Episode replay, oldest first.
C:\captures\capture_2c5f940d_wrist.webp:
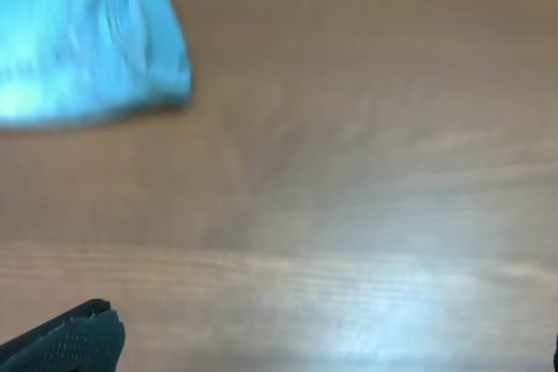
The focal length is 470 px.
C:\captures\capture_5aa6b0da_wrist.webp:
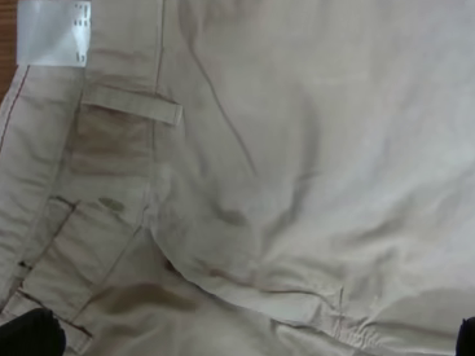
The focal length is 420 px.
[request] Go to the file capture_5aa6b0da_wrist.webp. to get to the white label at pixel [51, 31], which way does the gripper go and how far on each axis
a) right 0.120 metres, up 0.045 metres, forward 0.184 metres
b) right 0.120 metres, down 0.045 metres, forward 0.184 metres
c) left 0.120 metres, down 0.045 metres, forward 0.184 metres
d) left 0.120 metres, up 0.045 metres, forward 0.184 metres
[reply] d) left 0.120 metres, up 0.045 metres, forward 0.184 metres
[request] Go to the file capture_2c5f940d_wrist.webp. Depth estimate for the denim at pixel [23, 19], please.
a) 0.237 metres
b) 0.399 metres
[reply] b) 0.399 metres
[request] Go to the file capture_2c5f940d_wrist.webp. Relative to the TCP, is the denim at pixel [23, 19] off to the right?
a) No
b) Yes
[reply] a) No
